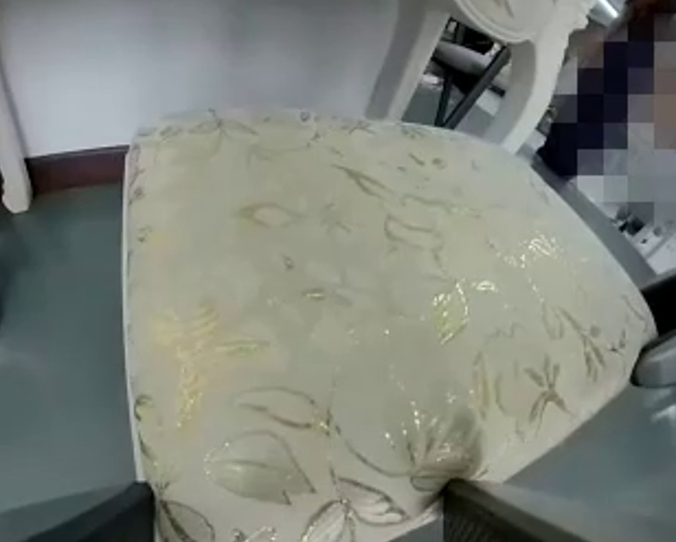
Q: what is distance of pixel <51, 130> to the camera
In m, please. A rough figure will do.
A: 0.58 m from the camera.
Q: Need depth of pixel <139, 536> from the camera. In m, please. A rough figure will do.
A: Depth: 0.05 m.
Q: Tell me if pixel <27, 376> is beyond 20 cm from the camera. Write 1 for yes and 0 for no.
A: 1
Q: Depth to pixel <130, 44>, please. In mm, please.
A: It's about 558 mm away.
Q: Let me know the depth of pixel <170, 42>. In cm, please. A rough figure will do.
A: 60 cm, roughly.
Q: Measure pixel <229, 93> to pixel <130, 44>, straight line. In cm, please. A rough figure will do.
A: Estimated: 25 cm.
